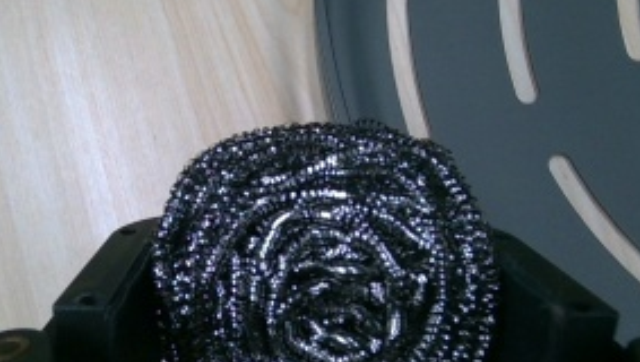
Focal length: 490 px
### Find the distance between pixel (x=299, y=12) and the camera. Report lengths in centimeters.
19.2 cm

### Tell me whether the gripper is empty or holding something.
Holding something

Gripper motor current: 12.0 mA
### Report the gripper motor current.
12.0 mA

### How far does the camera sit from the steel scourer @ (x=324, y=292)? Report lengths in centimeters.
6.6 cm

### Tell me how far into the scene pixel (x=148, y=87) sits, measured from the camera. Report lengths in centimeters.
18.8 cm

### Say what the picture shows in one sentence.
The picture shows a close view of a silvery metal scourer between two black gripper fingers, above a light wood surface and a dark slotted object.

### What distance is there between the steel scourer @ (x=324, y=292) and pixel (x=532, y=317)? Report lengths in centimeters.
3.0 cm

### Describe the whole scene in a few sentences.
A shiny, coiled metal scourer sits between the black fingers of a gripper at the bottom of the view. Behind it is a pale wooden surface, with a dark grey, curved-edged object with long slots on the right.

